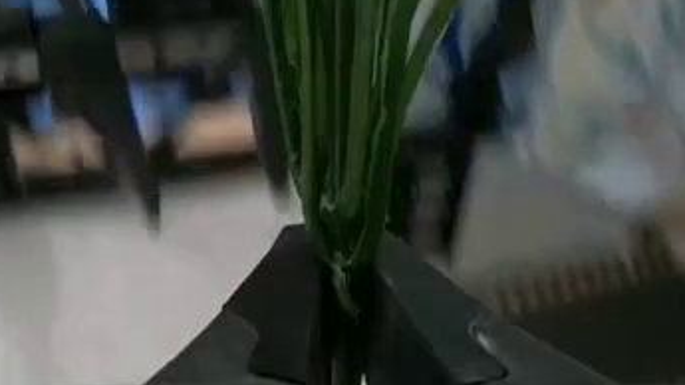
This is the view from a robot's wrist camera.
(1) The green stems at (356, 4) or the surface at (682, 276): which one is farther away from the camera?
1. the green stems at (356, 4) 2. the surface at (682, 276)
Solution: 2.
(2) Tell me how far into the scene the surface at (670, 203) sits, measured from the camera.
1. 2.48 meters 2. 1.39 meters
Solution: 1.
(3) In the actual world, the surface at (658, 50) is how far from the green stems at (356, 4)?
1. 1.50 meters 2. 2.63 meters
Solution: 2.
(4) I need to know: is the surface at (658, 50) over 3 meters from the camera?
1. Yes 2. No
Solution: 2.
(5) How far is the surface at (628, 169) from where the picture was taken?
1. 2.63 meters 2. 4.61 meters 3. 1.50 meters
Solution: 1.
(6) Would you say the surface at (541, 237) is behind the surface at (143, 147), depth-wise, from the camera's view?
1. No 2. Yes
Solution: 2.
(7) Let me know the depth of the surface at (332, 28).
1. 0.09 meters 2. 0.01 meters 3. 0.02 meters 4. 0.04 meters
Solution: 1.
